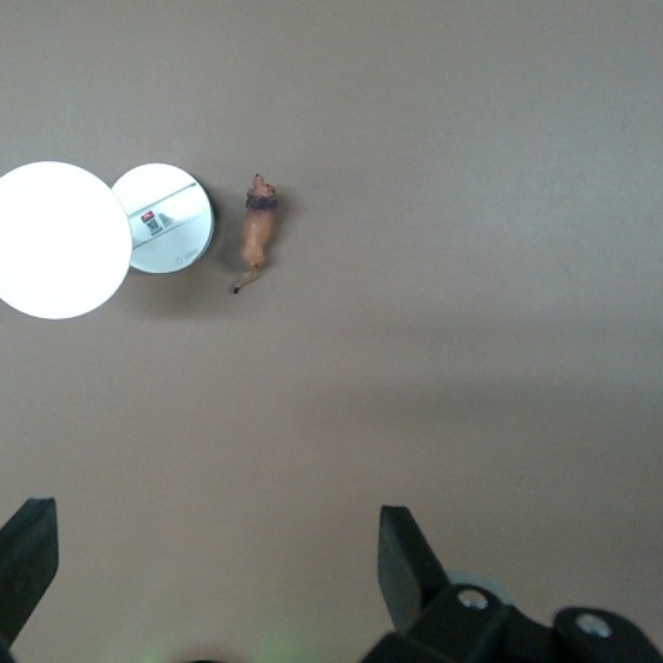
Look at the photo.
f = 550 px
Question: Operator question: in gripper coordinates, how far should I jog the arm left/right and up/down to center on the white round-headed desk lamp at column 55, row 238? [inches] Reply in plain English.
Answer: The in-plane displacement from the gripper axis to the white round-headed desk lamp at column 55, row 238 amounts to 5.4 inches left and 4.3 inches up.

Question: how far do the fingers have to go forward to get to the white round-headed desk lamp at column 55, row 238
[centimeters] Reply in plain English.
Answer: The gripper's remaining advance to be level with the white round-headed desk lamp at column 55, row 238 is 25.7 centimeters.

